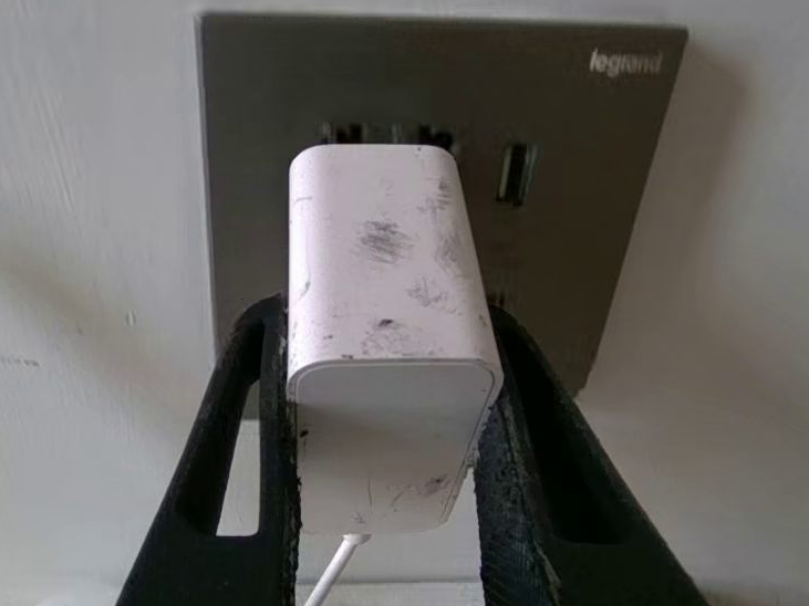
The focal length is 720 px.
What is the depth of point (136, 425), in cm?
18.3
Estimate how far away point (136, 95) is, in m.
0.139
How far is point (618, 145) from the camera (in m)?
0.138
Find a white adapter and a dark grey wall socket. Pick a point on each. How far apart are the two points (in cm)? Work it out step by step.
White adapter: pixel (390, 356), depth ≈ 9.6 cm
Dark grey wall socket: pixel (538, 96), depth ≈ 13.3 cm
Difference in the image plane ≈ 5.7 cm
Depth difference = 13.3 − 9.6 = 3.7 cm
Total distance = √(difference in the image plane² + depth difference²) = √(5.7² + 3.7²) = 6.8 cm
